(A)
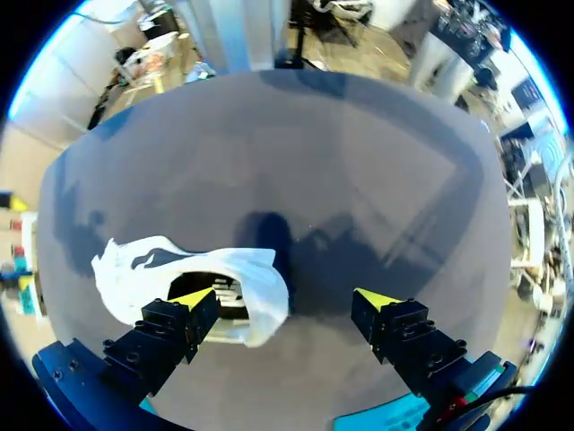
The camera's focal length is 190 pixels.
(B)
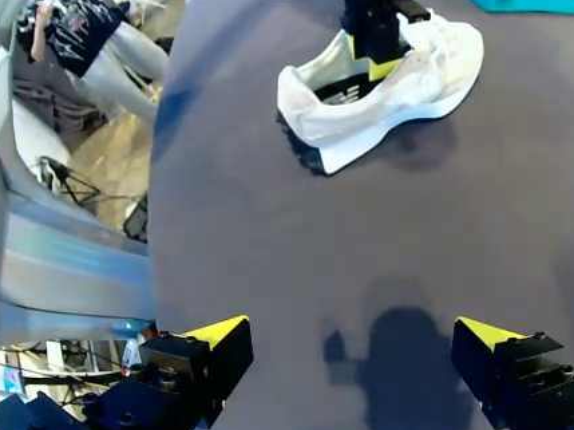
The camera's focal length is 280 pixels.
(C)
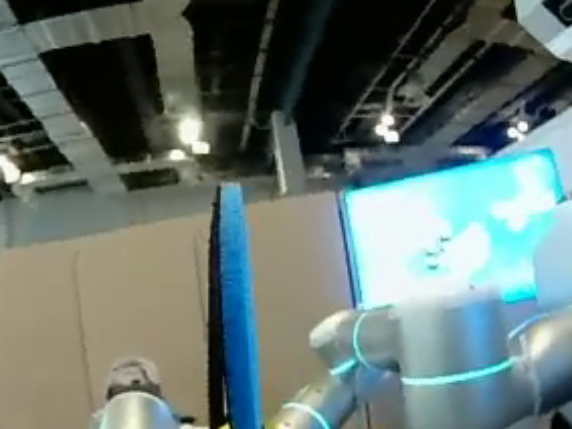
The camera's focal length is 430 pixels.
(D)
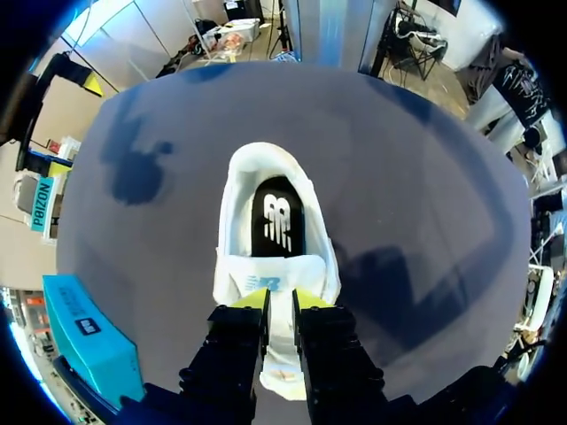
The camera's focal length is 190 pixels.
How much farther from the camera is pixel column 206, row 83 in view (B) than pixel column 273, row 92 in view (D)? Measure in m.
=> 0.188 m
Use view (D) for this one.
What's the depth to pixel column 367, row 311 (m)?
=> 0.205 m
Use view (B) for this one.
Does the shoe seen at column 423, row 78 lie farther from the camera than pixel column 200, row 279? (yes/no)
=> No
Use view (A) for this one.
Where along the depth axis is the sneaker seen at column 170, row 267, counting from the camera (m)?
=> 0.139 m
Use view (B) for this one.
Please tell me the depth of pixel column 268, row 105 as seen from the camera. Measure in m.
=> 0.388 m
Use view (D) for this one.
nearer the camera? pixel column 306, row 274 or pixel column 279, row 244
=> Pixel column 306, row 274
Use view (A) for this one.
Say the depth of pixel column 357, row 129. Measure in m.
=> 0.251 m
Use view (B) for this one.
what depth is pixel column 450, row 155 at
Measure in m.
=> 0.272 m
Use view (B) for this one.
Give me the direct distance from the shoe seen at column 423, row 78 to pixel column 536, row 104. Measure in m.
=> 0.186 m
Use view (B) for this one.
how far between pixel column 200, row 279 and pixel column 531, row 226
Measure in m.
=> 0.399 m
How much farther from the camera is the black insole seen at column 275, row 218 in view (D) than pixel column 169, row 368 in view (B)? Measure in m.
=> 0.113 m
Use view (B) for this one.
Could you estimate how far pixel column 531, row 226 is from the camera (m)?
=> 0.214 m
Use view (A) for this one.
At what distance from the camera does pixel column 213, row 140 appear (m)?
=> 0.244 m
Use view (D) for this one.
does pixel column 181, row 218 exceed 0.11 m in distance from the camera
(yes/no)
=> Yes
